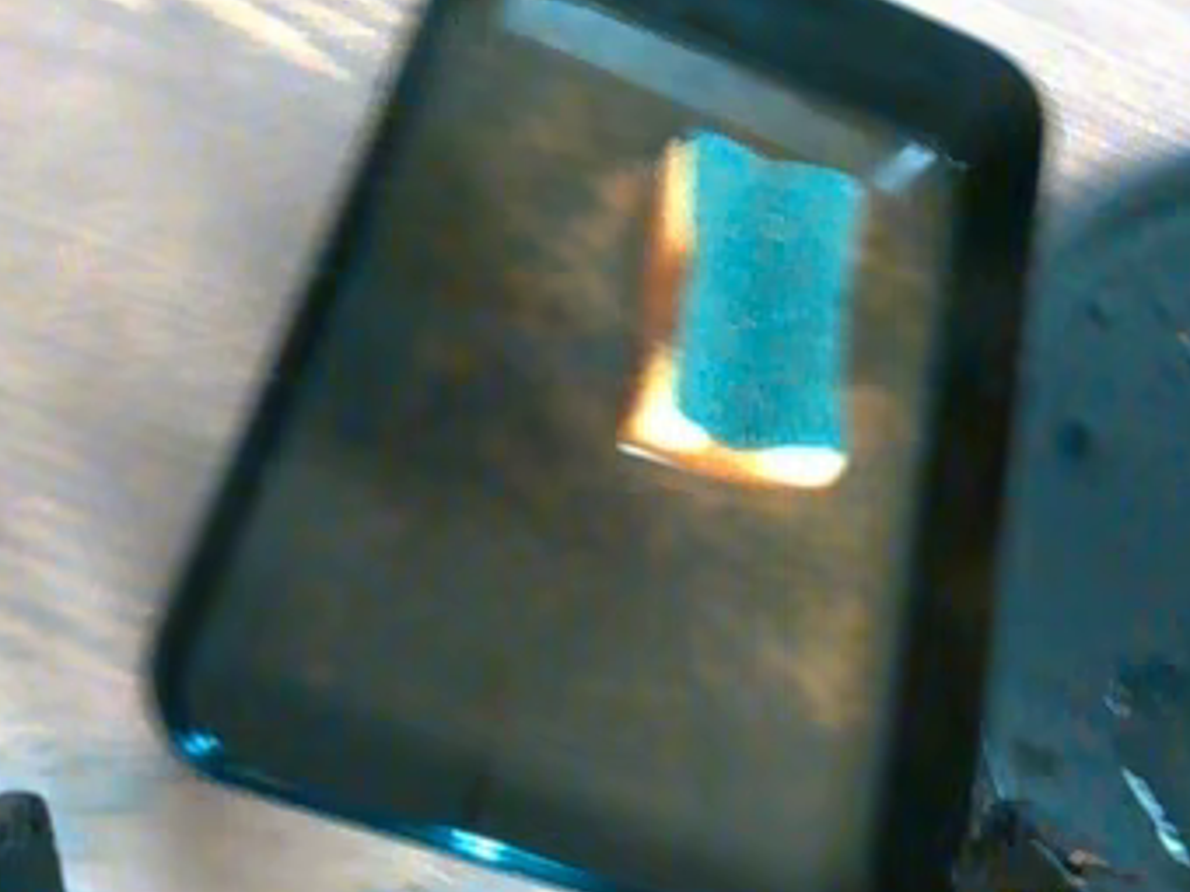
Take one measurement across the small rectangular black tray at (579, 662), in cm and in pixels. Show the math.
Physical size ≈ 18.7 cm
Edges: (309, 293), (997, 506)
Size in pixels = √((997 − 309)² + (506 − 293)²) = 720 px
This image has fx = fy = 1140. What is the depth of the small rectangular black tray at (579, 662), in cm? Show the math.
Depth = focal length × physical size / size in pixels = 1140 × 18.7 / 720 = 29.6 cm
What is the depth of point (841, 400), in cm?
32.8
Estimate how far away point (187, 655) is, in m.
0.251
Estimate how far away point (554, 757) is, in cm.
27.1
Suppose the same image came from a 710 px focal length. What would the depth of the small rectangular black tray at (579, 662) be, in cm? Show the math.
Depth = focal length × physical size / size in pixels = 710 × 18.7 / 720 = 18.4 cm
